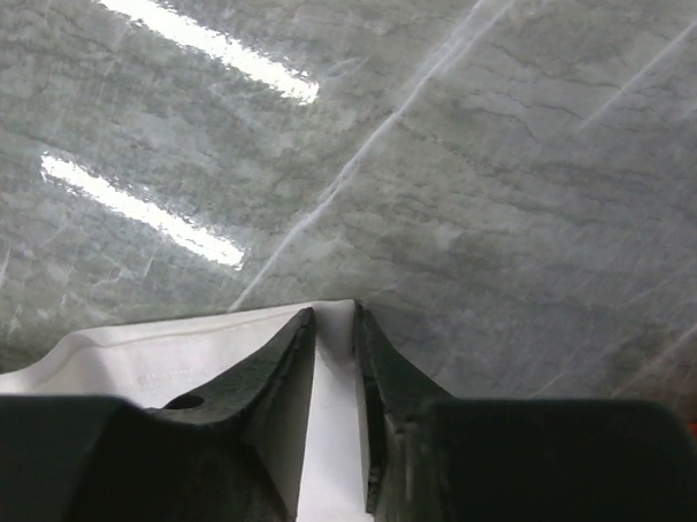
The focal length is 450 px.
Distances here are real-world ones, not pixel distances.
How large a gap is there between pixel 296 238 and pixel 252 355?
5.3cm

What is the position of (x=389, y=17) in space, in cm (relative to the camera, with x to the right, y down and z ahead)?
(1.1, -6.6, 12.3)

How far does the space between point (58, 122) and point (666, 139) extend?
0.183 metres

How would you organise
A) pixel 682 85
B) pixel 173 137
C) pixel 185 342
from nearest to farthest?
pixel 682 85 < pixel 173 137 < pixel 185 342

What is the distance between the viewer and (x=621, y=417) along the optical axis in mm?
33

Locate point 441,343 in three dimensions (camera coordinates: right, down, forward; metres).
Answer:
(0.031, 0.027, 0.149)

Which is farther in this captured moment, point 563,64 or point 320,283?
point 320,283

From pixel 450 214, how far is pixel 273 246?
0.187ft

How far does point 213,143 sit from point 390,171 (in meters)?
0.055

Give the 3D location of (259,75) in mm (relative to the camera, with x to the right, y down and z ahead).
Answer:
(-26, -54, 132)

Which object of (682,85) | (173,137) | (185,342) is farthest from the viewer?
(185,342)

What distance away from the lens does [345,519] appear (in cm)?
17.7

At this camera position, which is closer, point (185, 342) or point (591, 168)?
point (591, 168)

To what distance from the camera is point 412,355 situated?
0.500ft

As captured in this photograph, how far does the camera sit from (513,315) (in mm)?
143

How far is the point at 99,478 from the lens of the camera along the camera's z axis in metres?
0.035

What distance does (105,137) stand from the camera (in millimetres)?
144

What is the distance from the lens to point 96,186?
0.150 metres

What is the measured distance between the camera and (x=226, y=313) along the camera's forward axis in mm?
157

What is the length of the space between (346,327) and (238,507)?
88 millimetres

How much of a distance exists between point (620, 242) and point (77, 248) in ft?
0.581

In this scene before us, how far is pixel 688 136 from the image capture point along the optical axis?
121 millimetres

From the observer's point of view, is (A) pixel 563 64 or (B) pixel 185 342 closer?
(A) pixel 563 64
